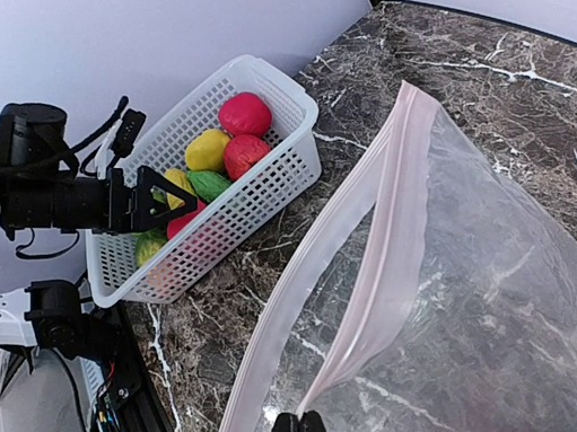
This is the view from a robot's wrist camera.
Looking at this photo, what's the depth of pixel (102,262)?
Options: 162 millimetres | 278 millimetres | 475 millimetres | 95 millimetres
475 millimetres
So how far is pixel (8,231) from pixel (105,161)?
Options: 613 millimetres | 1269 millimetres | 296 millimetres | 143 millimetres
143 millimetres
I'd like the distance from the camera to pixel (143,19).
Options: 109 millimetres | 515 millimetres | 237 millimetres | 50 millimetres
515 millimetres
If you measured straight from pixel (143,19) to pixel (15,316) with a ruler, what would you get?
Options: 456 millimetres | 1430 millimetres | 667 millimetres | 977 millimetres
456 millimetres
camera to pixel (8,231) distance pls
Options: 174 millimetres | 1135 millimetres | 607 millimetres | 325 millimetres
325 millimetres
